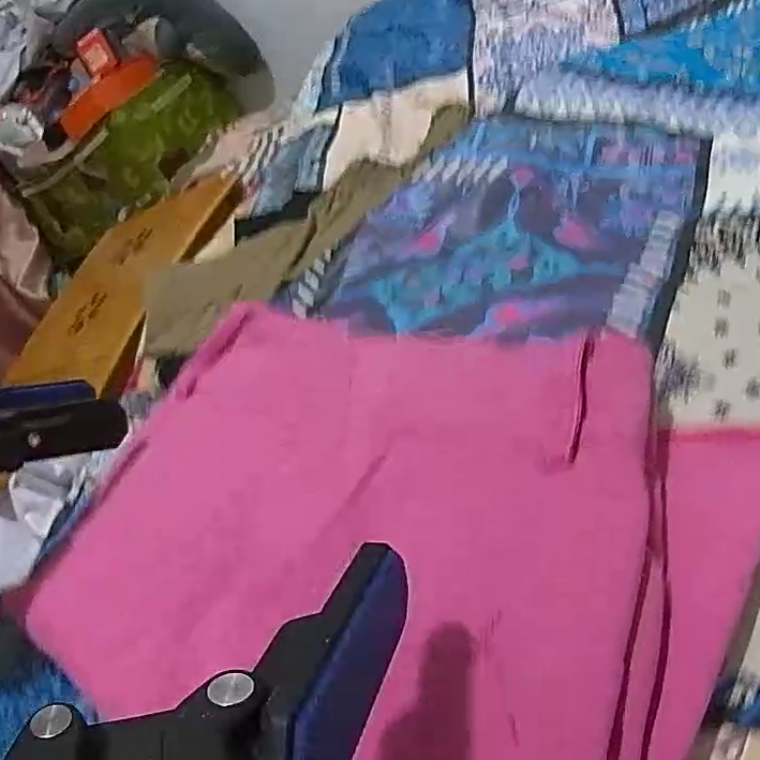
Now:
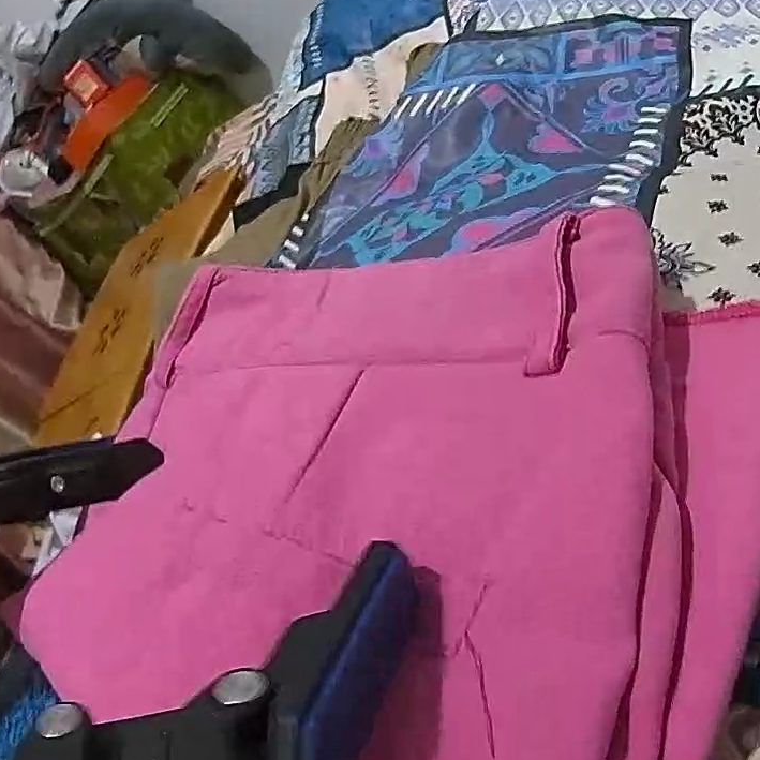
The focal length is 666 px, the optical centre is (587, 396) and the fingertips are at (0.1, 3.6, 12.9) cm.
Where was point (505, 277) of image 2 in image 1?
[529, 378]
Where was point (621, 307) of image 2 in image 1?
[625, 423]
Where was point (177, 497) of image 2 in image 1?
[187, 511]
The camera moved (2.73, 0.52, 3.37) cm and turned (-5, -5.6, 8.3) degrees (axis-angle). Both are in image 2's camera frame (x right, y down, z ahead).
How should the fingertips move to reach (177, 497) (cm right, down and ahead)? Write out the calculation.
Match in image 1: (187, 511)
Lens distortion: too large to triangulate
Depth: about 16.6 cm
Right of the camera: about -12.0 cm
Down from the camera: about 3.0 cm
Offset = (right, down, depth) - fingertips = (-12.0, 3.0, 16.6) - (0.1, 3.6, 12.9) = (-12.1, -0.6, 3.7) cm
Between the fingers? no
